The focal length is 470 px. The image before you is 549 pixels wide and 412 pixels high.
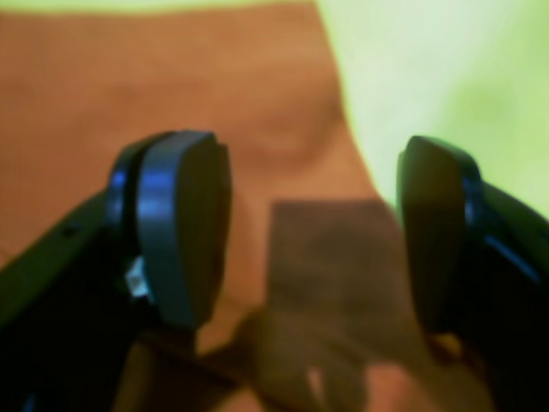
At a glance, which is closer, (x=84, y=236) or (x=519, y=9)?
(x=84, y=236)

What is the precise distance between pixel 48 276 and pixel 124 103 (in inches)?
2.89

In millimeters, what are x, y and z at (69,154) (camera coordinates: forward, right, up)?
(132, -56, 14)

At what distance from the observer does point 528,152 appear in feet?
0.463

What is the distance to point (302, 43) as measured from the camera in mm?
132

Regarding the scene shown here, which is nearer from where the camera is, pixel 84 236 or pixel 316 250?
pixel 84 236

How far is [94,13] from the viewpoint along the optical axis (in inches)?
5.00

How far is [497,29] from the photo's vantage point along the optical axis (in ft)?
0.446

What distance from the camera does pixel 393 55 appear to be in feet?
0.442

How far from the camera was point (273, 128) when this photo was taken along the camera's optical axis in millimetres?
134

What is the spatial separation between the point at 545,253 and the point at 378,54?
0.084 meters

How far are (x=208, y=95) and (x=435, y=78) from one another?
0.222 feet

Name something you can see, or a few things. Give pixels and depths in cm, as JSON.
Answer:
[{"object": "yellow cloth", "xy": [257, 81], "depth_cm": 13.2}]

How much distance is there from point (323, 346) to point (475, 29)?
0.345 ft

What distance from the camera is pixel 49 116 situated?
131 millimetres

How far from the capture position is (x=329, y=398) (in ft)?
0.437

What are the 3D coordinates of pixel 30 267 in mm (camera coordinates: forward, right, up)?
(73, -36, -9)

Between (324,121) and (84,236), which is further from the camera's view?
(324,121)
